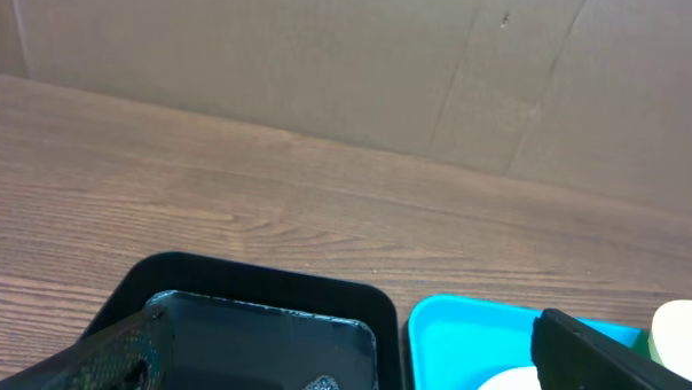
distance from camera to the spot at (20, 154)? Use cm. -> approximately 41.0cm
distance from camera to the cyan tray at (468, 329)? Use cm. -> approximately 32.1cm
distance from camera to the spot at (493, 317)? Use cm. -> approximately 32.9cm
distance from camera to the spot at (232, 95)? Use cm. -> approximately 60.5cm
distance from camera to the spot at (273, 249)? Use cm. -> approximately 36.2cm
distance from camera to the spot at (178, 375)? Use cm. -> approximately 23.7cm
Guess how far the spot at (136, 295) is from the lens. Use cm. -> approximately 25.8cm
what depth is the spot at (288, 131) at
Use cm. -> approximately 61.0cm
